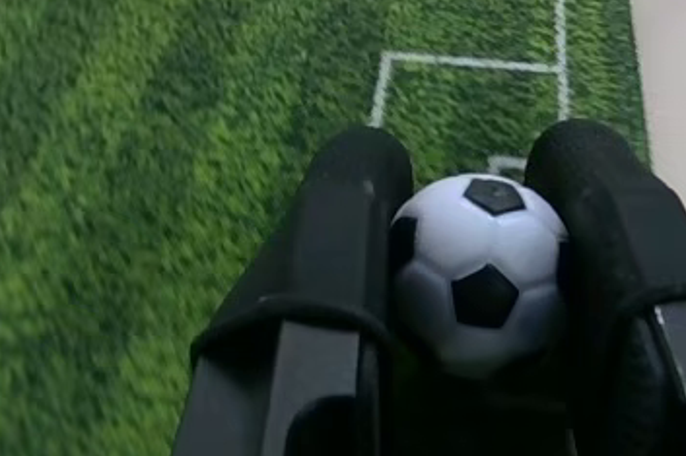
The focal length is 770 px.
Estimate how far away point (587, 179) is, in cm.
7.9
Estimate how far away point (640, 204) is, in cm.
7.3
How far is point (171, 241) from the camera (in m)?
0.110
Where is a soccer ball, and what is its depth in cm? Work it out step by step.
Location: (477, 239)
Opposite edges: (478, 175), (478, 377)
Apparent size = 377 - 175 = 202 px
True size ≈ 2.1 cm
Depth = focal length × true size / apparent size = 770 × 2.1 / 202 = 8.0 cm
